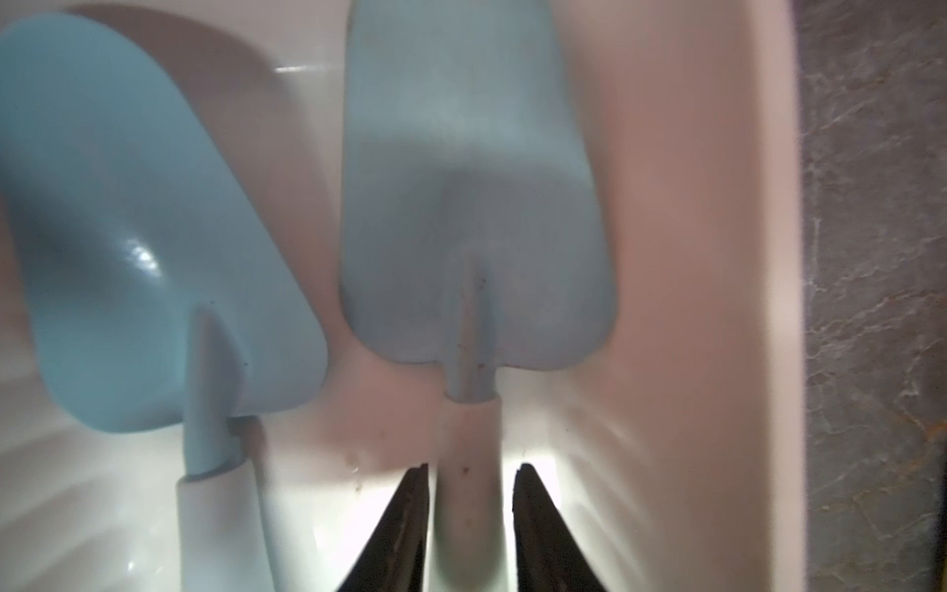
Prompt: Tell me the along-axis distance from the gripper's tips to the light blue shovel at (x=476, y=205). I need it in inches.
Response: 1.3 inches

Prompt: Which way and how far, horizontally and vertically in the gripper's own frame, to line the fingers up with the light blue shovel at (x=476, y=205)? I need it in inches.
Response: right: 0.1 inches and up: 2.6 inches

